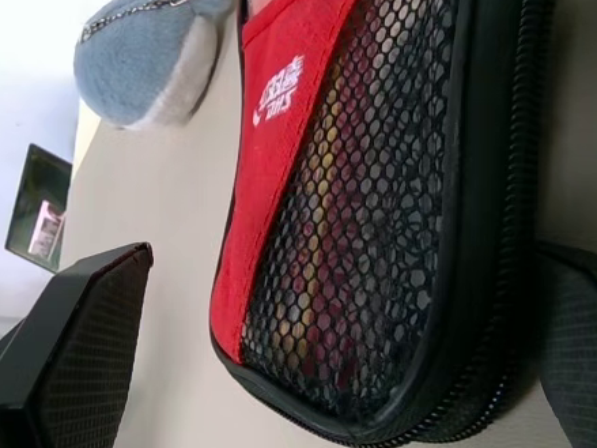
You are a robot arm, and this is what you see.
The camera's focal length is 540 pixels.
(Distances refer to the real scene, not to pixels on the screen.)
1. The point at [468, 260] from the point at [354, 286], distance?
0.029 metres
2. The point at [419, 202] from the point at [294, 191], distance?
0.054 metres
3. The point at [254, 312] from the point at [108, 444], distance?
0.072 metres
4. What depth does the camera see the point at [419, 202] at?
0.096 metres
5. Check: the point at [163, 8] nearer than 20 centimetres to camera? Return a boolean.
False
